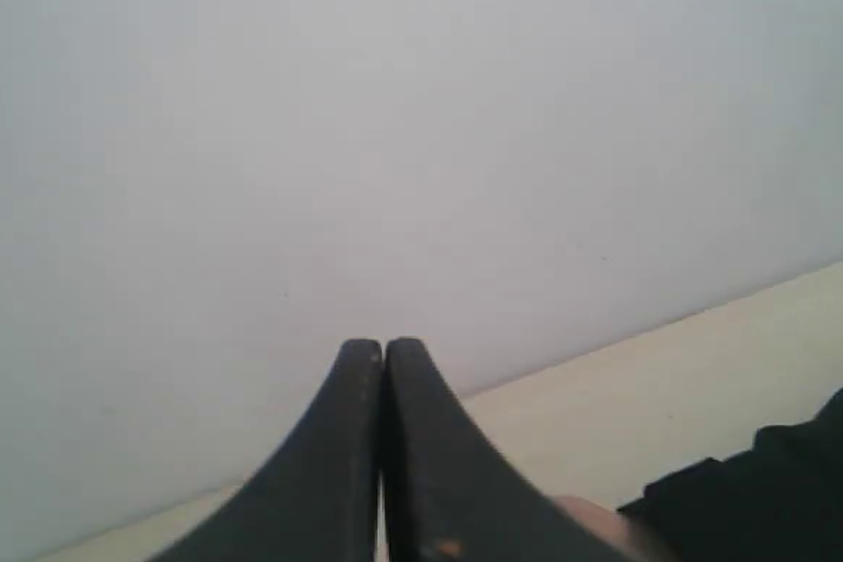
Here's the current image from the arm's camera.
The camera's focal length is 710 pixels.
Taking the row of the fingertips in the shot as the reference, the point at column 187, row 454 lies below it.
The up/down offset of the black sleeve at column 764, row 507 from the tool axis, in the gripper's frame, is 16.5 centimetres down.
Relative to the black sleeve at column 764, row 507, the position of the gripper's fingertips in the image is higher.
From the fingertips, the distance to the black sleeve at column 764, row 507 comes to 27.6 centimetres.
